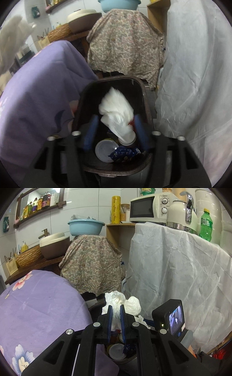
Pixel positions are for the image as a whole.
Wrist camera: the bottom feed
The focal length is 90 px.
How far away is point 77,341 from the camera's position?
0.06m

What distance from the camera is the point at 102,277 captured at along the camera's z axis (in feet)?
2.58

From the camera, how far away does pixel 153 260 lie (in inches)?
16.63

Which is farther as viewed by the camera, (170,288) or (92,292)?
(92,292)

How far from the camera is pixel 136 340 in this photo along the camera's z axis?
0.206ft

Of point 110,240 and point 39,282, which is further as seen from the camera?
point 110,240

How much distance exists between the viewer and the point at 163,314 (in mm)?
120

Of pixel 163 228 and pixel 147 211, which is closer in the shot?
pixel 163 228

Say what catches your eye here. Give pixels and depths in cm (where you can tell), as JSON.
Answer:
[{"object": "light blue basin", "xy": [85, 227], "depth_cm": 56.4}, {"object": "woven basket", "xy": [28, 258]}, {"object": "purple flowered cloth", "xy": [39, 308]}, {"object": "brown sink bowl", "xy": [54, 246], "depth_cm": 46.7}, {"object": "paisley cloth", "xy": [93, 266], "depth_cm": 69.6}, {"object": "white microwave", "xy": [146, 207]}]

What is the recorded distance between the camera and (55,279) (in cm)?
27.5

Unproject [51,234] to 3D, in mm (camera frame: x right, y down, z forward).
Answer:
(-761, -601, 701)

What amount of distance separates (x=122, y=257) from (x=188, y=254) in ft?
3.22

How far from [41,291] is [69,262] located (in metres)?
0.43

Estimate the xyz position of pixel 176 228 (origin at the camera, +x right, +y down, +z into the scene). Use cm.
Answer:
(26.0, -24.6, 25.7)

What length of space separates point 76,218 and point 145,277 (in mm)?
739

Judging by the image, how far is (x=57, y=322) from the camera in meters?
0.16

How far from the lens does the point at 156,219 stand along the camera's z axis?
1.353ft

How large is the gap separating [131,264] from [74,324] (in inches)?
20.47
